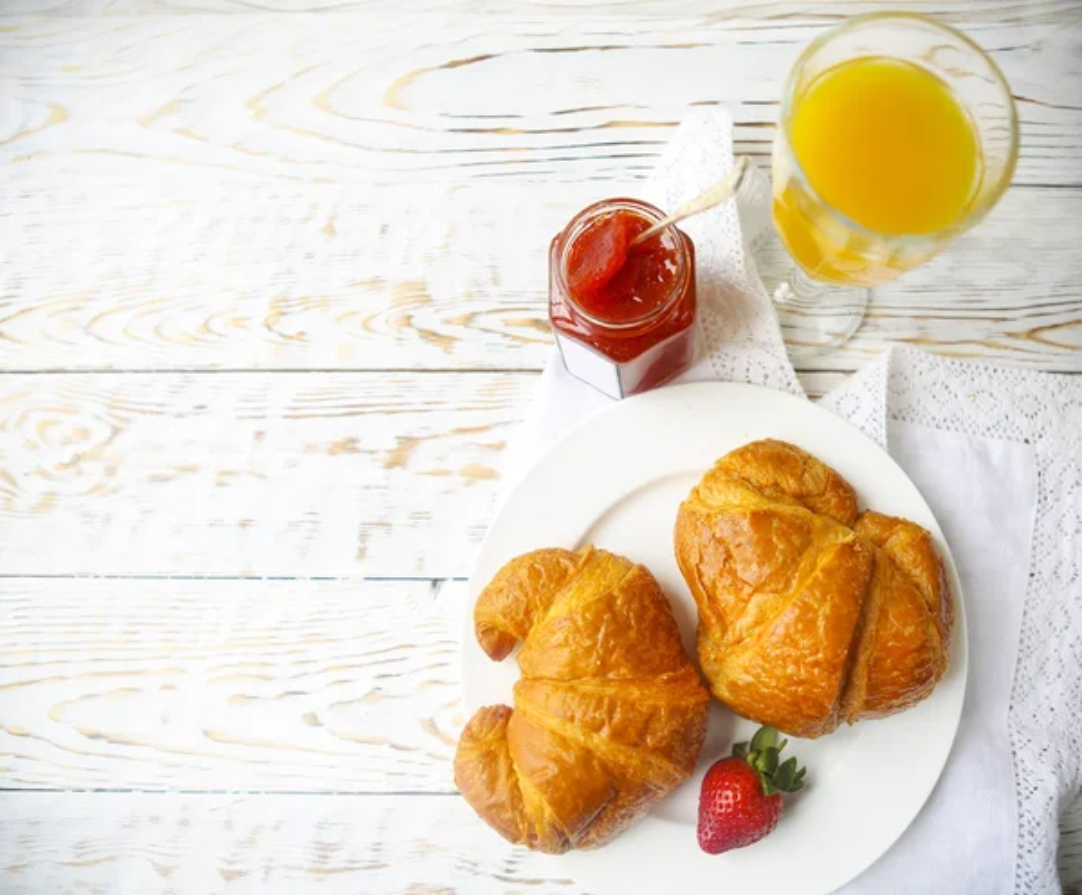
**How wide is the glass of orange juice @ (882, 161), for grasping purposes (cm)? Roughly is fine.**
About 9 cm, judging by the image.

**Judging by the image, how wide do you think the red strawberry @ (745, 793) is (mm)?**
Close to 32 mm.

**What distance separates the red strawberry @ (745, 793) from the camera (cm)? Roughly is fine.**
It's about 49 cm away.

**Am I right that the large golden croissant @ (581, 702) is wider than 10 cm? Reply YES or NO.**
NO

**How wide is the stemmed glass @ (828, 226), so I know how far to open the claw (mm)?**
It measures about 80 mm.

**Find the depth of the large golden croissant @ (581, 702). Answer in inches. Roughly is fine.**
Close to 19 in.

